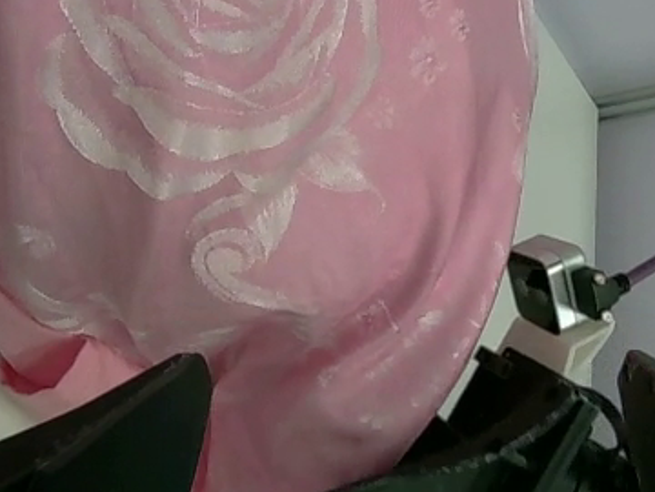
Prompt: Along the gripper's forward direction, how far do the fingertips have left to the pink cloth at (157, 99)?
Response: 3.2 inches ahead.

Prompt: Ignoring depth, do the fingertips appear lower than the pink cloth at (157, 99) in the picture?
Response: Yes.

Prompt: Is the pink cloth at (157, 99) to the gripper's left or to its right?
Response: Left for the pink cloth at (157, 99).

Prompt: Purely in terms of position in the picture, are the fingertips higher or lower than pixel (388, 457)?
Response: The fingertips are higher in the picture.

